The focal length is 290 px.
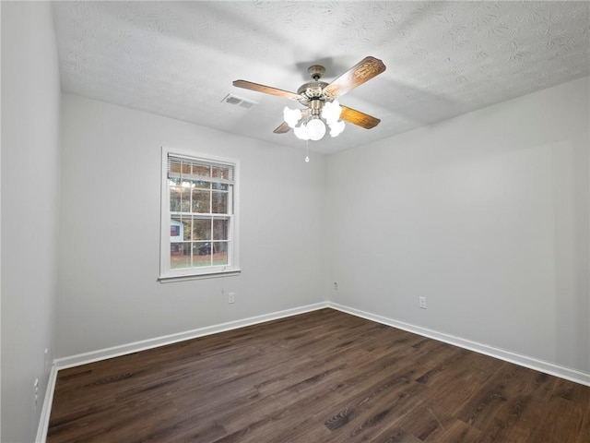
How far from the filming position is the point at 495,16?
177 cm

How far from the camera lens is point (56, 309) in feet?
8.66

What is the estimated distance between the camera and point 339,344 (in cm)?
326

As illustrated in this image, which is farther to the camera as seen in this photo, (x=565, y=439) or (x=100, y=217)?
(x=100, y=217)

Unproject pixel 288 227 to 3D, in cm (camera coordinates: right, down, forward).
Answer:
(-10, 9, 440)

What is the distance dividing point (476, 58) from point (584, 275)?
6.65ft

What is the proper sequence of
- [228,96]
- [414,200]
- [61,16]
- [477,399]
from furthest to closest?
1. [414,200]
2. [228,96]
3. [477,399]
4. [61,16]

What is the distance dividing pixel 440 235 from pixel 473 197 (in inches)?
21.8

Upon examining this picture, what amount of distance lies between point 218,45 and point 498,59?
2.10 meters

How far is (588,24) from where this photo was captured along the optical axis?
6.03 feet

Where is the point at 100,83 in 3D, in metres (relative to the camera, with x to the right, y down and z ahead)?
(-1.73, -1.22, 2.57)

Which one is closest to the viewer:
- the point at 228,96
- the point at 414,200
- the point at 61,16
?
the point at 61,16

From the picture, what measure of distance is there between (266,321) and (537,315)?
301 centimetres

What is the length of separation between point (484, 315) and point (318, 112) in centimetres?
269

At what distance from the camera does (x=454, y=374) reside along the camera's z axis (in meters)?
2.59

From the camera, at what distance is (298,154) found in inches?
179

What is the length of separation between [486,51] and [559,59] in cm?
63

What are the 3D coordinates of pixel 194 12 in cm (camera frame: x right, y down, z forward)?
(-60, -126, 175)

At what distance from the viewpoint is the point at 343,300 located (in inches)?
181

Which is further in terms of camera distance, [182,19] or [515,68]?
[515,68]

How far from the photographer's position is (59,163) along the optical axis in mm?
2604

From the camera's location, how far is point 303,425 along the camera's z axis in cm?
193

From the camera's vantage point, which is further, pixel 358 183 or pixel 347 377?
pixel 358 183
